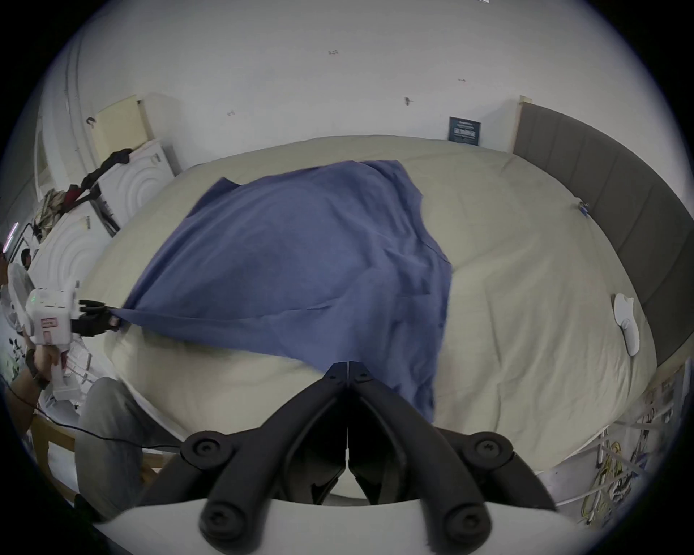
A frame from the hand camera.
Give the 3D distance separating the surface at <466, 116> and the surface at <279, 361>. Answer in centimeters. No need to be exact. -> 123
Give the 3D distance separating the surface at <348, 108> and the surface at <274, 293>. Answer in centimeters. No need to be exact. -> 101
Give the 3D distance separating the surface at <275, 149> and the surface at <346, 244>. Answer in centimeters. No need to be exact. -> 85
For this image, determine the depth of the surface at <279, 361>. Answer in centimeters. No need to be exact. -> 21
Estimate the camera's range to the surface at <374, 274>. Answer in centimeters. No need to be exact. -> 26
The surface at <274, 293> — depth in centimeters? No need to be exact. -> 27
